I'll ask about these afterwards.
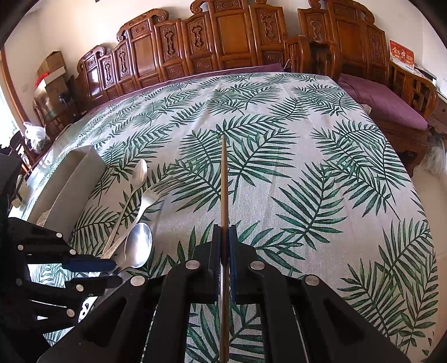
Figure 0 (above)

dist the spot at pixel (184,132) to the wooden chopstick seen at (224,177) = 174 mm.
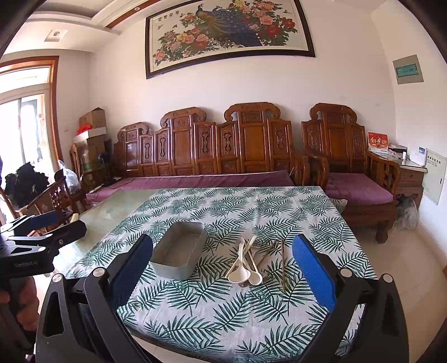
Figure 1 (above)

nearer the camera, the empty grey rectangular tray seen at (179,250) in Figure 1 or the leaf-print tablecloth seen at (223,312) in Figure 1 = The leaf-print tablecloth.
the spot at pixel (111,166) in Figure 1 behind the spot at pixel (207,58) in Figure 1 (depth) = 530 mm.
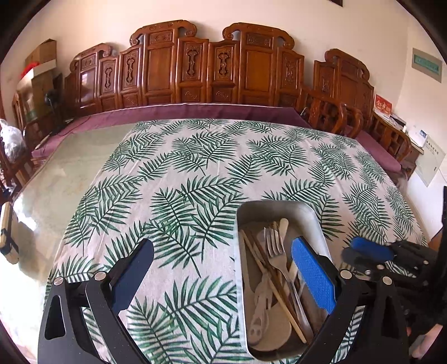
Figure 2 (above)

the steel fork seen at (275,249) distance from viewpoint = 223 mm.
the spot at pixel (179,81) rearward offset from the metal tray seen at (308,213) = 773 mm.
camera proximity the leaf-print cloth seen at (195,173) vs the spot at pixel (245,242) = The spot at pixel (245,242).
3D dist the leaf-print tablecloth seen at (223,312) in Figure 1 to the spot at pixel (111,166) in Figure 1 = 2221 mm.
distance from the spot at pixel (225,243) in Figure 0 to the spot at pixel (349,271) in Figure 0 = 118 mm.
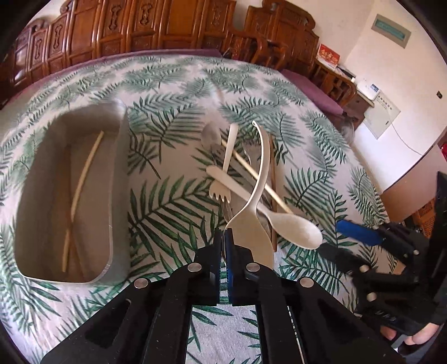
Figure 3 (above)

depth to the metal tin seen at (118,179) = 134 mm.
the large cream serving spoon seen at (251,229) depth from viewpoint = 144 mm.
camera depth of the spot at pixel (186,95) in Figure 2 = 1074 mm.
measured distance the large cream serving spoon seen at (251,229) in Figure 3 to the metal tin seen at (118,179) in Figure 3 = 126 mm.
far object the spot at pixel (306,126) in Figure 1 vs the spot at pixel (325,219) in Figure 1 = The spot at pixel (306,126) in Figure 1.
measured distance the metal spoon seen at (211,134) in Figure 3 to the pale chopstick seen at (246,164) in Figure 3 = 76 mm.
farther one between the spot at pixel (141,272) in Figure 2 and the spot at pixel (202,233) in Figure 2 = The spot at pixel (202,233) in Figure 2.
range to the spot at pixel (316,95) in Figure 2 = 816 mm.
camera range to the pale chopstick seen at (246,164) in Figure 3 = 218 mm.
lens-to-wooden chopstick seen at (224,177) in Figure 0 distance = 161 mm.
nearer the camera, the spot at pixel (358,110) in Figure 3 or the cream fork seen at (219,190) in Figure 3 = The cream fork seen at (219,190) in Figure 3.
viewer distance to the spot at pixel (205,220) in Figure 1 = 676 mm.
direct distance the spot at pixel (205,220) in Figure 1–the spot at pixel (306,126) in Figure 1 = 1288 mm.
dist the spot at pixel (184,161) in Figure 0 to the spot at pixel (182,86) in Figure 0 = 404 mm.
